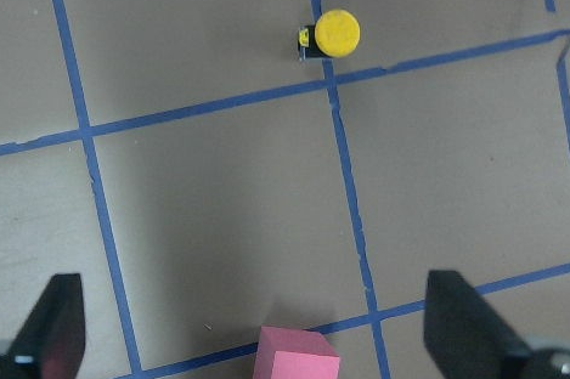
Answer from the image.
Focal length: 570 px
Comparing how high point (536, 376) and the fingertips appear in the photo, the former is lower.
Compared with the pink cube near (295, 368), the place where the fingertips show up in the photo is higher.
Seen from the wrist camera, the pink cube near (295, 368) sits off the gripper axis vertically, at 219 mm down.
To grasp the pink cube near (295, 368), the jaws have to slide right.
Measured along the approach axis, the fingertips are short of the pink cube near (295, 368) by 293 mm.
